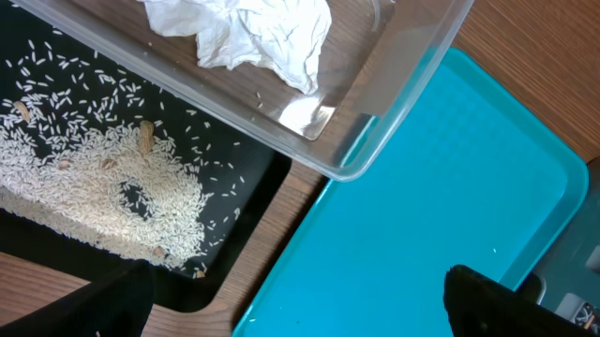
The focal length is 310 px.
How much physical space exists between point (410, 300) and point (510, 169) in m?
0.200

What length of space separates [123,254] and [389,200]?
0.910 ft

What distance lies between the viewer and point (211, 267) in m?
0.315

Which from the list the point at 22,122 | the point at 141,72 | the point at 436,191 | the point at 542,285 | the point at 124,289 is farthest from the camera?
the point at 542,285

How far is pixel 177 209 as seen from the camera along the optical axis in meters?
0.293

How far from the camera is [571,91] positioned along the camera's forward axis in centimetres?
35.9

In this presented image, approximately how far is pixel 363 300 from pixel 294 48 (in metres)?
0.290

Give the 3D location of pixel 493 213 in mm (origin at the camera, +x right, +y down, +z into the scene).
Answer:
(237, 54, 371)

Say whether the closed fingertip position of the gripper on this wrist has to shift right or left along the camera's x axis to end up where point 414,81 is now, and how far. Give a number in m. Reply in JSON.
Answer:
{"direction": "right", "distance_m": 0.081}

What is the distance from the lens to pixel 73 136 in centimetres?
26.0

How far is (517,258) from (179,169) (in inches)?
16.83

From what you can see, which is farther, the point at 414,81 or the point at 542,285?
the point at 542,285

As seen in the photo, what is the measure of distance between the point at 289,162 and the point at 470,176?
215 millimetres

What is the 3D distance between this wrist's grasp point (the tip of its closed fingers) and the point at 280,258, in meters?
0.233

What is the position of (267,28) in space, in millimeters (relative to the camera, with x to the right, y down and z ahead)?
(-29, -122, 262)

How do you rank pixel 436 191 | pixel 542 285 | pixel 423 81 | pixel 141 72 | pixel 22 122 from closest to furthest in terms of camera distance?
1. pixel 141 72
2. pixel 423 81
3. pixel 22 122
4. pixel 436 191
5. pixel 542 285

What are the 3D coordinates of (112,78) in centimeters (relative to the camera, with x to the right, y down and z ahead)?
(-16.0, -7.8, 25.6)

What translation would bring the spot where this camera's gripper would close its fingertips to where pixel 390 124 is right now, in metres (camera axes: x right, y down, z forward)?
(0.064, -0.066, 0.120)

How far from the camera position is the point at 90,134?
262mm

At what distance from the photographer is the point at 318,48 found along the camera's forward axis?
0.280 meters

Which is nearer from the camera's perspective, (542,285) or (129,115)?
(129,115)

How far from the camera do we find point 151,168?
27.9 centimetres

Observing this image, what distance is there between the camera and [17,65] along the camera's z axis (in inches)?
9.48

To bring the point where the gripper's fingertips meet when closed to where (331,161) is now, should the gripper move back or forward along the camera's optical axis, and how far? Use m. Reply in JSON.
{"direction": "forward", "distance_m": 0.130}

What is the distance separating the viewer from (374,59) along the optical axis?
302 mm

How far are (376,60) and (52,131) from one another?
0.300 metres

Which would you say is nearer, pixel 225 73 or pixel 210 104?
pixel 210 104
